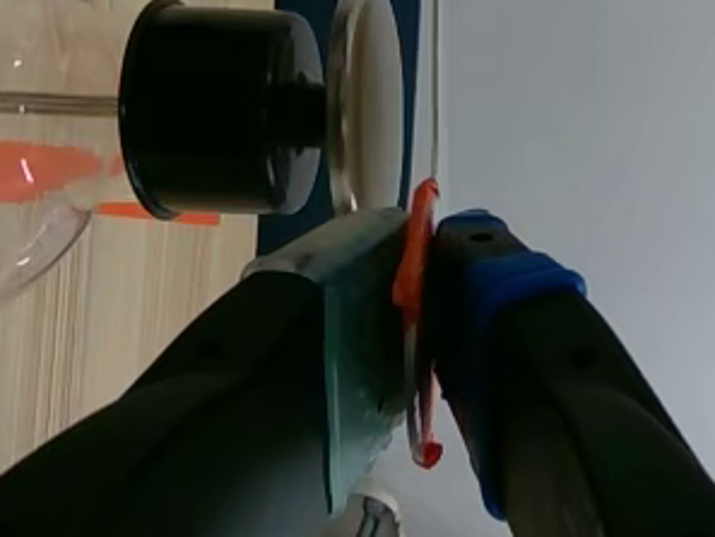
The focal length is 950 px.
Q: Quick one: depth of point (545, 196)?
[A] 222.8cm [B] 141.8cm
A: B
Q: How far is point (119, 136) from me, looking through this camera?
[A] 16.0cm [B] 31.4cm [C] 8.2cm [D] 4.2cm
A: A
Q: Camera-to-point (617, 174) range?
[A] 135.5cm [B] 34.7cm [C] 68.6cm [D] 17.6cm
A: A
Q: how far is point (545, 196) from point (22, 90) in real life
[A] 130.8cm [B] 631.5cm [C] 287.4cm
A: A
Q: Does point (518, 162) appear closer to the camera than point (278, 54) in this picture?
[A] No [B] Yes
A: A
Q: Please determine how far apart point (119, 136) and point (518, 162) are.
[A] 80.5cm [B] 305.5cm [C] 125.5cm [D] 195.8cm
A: C
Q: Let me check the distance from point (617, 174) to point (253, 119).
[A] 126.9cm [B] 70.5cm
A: A
